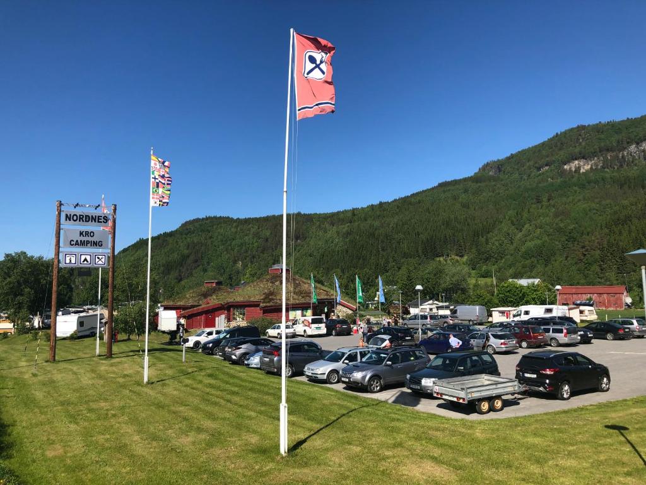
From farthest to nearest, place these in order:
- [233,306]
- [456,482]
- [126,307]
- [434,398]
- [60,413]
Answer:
1. [233,306]
2. [126,307]
3. [434,398]
4. [60,413]
5. [456,482]

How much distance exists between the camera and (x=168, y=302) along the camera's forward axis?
56.7 metres

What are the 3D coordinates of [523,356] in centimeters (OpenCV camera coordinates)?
(747, 425, 1656)

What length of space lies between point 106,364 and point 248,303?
92.5ft

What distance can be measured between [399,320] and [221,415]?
45250 mm

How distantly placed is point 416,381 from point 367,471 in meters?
8.27

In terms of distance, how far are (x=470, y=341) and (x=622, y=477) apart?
71.2ft

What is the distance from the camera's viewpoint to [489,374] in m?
15.9

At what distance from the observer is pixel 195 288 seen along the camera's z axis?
203 feet

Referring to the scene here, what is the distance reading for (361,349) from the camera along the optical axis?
65.5 ft

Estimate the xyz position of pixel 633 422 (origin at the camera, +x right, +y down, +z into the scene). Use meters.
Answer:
(7.83, 4.52, 11.19)

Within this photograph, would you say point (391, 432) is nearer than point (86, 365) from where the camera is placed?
Yes

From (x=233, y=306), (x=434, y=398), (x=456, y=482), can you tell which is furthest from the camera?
(x=233, y=306)

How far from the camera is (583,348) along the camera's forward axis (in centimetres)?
3033

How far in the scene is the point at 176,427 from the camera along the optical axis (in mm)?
11594

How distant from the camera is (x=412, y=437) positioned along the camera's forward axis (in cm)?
1022

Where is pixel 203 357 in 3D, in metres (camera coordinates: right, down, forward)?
(-7.38, 7.07, 27.41)

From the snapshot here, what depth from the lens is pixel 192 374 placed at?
1978 cm

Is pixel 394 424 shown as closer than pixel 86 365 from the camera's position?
Yes

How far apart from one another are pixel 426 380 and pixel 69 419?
37.0ft

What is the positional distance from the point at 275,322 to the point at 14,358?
26162 mm

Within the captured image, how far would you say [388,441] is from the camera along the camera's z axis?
9.96 metres

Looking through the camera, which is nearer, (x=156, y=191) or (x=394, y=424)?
(x=394, y=424)
